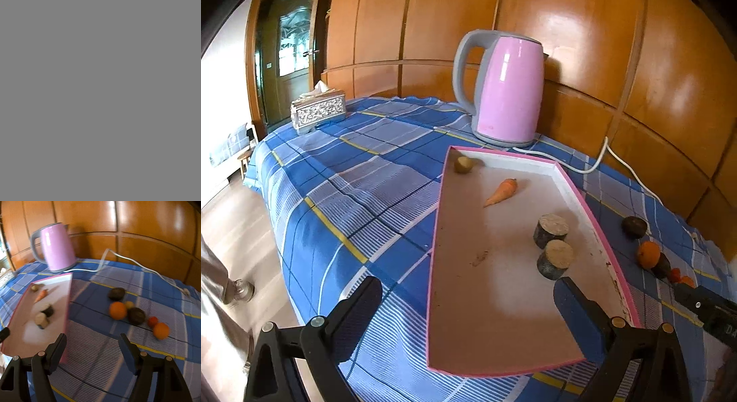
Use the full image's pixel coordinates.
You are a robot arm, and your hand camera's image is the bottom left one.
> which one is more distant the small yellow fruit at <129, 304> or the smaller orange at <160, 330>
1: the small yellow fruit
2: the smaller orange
1
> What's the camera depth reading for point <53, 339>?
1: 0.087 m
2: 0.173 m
2
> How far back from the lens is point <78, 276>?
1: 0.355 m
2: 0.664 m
1
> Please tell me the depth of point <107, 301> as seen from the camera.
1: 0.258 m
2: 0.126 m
1
